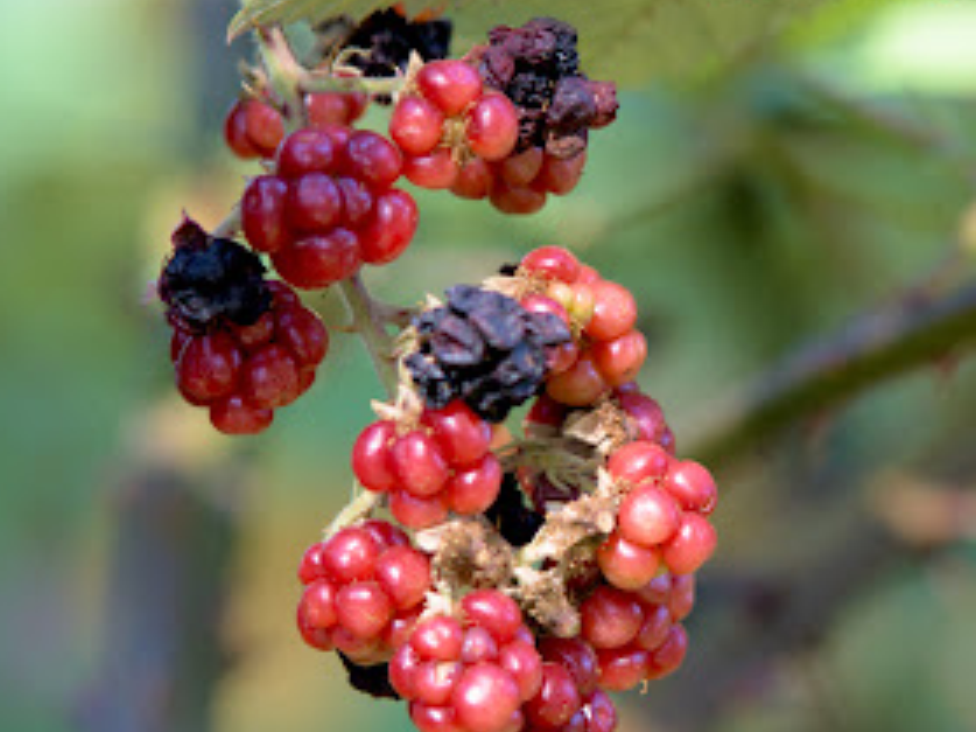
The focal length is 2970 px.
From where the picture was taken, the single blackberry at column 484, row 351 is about 229 millimetres away.
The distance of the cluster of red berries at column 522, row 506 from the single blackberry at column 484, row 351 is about 24 millimetres.
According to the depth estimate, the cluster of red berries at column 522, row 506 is 248 millimetres from the camera.
